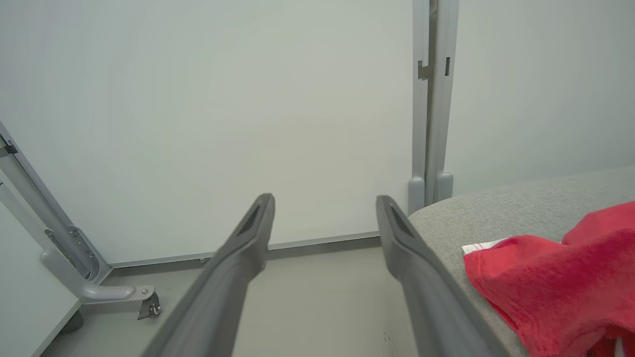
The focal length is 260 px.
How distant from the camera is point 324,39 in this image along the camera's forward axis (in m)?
0.466

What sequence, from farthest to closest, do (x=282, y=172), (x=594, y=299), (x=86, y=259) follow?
1. (x=86, y=259)
2. (x=282, y=172)
3. (x=594, y=299)

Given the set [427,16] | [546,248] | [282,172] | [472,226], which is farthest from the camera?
[282,172]

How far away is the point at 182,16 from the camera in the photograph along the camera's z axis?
45.1 cm

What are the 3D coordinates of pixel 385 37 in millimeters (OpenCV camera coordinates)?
(124, -256, 460)

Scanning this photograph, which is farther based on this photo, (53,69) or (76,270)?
(76,270)

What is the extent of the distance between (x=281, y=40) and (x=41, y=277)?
0.796 metres

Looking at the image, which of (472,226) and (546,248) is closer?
(546,248)

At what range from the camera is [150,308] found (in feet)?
2.183

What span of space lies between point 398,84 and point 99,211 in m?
0.828

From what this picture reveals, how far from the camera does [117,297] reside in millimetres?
672

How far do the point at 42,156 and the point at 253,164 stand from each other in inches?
21.02

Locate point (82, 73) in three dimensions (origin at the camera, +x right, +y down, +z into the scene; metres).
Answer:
(-0.482, -0.216, 0.501)

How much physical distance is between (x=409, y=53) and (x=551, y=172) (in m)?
0.425

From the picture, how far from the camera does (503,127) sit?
525 millimetres

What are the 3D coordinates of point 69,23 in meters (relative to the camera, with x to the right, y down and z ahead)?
(-0.469, -0.294, 0.453)

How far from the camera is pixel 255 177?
616 millimetres

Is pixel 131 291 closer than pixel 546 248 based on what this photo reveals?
No

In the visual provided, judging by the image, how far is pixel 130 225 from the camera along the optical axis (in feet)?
2.310

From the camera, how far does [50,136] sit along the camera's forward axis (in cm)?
57.4

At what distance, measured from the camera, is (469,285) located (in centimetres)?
25.4

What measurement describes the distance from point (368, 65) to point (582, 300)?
17.63 inches

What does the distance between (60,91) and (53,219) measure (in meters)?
0.389
